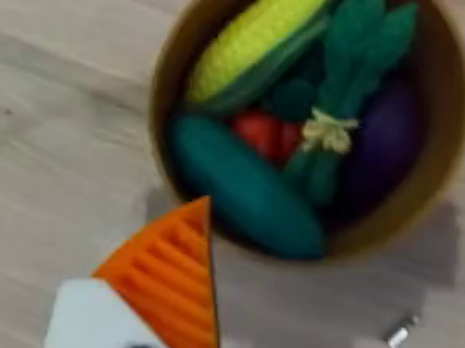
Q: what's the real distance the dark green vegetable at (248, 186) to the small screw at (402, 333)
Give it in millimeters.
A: 147 mm.
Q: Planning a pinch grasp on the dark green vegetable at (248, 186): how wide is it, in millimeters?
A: 36 mm.
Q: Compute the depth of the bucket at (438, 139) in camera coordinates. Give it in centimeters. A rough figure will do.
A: 27 cm.
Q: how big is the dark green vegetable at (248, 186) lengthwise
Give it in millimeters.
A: 95 mm.
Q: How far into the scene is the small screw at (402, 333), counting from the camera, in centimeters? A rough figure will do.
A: 35 cm.
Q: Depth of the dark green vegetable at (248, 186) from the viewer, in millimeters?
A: 280 mm.
